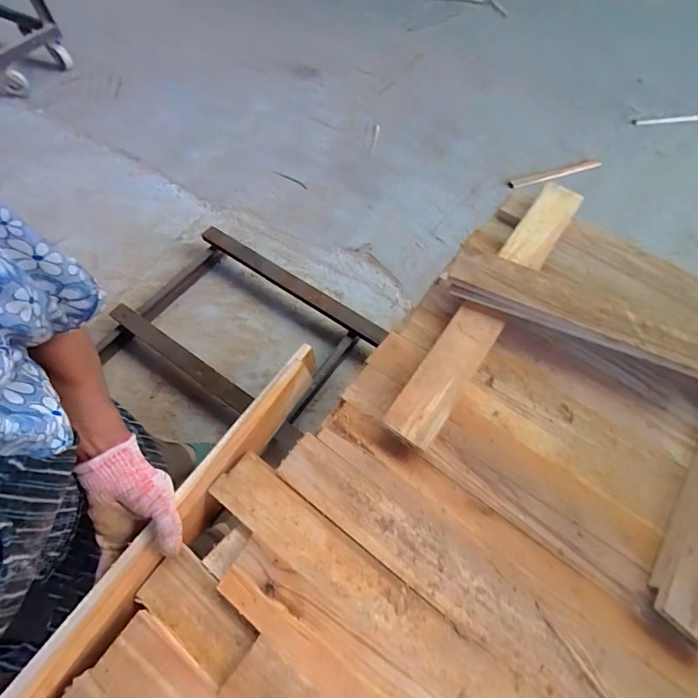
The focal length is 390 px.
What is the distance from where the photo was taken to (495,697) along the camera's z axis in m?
0.373

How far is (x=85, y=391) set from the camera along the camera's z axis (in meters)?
0.392

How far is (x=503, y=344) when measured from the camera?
1.748ft

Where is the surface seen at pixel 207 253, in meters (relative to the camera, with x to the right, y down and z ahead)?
(-0.538, -0.364, 1.475)

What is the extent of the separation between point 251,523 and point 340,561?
108 mm

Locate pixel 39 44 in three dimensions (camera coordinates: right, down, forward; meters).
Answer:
(-1.518, -1.495, 1.900)

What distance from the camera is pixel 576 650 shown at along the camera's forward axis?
39.2cm

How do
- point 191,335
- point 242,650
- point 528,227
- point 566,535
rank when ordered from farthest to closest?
point 191,335 > point 528,227 > point 566,535 > point 242,650

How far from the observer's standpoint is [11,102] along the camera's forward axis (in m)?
1.829

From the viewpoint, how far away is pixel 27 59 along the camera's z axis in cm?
189.6

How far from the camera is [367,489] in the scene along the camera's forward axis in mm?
460

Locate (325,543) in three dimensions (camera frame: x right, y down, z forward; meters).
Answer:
(-0.026, 0.218, 0.433)

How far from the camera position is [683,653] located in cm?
38.7

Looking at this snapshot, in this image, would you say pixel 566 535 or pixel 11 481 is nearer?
pixel 11 481

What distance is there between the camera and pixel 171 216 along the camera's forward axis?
5.262 feet

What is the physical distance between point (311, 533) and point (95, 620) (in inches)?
9.17

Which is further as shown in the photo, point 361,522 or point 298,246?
point 298,246

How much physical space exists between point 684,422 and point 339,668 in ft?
1.652

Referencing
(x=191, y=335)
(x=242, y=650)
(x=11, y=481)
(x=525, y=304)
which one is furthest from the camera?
(x=191, y=335)

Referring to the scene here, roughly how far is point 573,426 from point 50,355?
0.588 meters

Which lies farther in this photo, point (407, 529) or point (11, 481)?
point (407, 529)

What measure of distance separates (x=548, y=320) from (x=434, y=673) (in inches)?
16.35

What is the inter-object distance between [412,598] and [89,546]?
432mm
